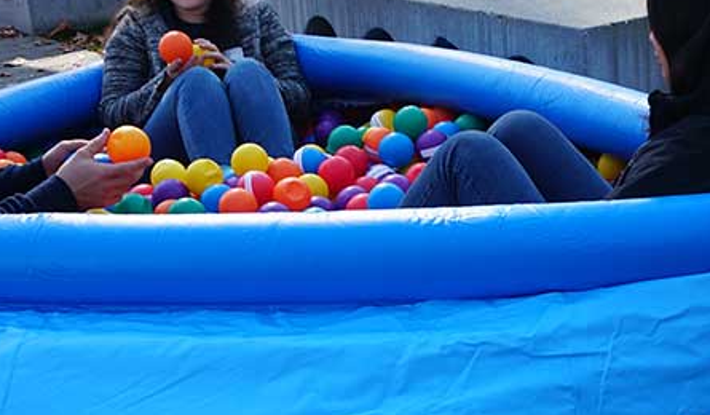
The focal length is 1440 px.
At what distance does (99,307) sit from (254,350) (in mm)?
504

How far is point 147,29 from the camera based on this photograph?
5.84m

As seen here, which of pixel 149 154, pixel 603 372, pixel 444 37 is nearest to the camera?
pixel 603 372

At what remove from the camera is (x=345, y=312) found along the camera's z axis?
12.1 ft

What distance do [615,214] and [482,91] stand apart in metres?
2.21

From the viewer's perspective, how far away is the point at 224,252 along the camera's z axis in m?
3.68

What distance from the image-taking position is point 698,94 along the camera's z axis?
359 centimetres

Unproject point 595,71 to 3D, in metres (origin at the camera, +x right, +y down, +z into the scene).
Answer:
(0.98, -0.55, 5.80)

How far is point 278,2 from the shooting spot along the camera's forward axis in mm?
7613

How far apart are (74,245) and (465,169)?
3.67 feet

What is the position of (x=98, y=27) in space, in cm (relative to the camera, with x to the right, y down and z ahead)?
(-176, -124, 1016)

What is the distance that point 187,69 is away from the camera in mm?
5619

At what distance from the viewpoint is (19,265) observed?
382 cm

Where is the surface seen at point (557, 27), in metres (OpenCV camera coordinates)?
(0.83, -0.73, 5.83)

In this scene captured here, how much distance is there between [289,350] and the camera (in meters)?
3.57

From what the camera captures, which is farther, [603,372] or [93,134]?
[93,134]

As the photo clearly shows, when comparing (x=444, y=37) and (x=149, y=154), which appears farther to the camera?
(x=444, y=37)

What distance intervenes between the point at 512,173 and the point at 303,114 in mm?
2113

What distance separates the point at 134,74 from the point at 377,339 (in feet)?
8.78

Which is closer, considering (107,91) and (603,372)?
(603,372)

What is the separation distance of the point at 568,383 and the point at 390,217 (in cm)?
61

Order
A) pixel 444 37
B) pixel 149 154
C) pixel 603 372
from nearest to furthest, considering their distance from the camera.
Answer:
pixel 603 372 → pixel 149 154 → pixel 444 37

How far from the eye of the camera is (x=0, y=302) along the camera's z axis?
3.90 m
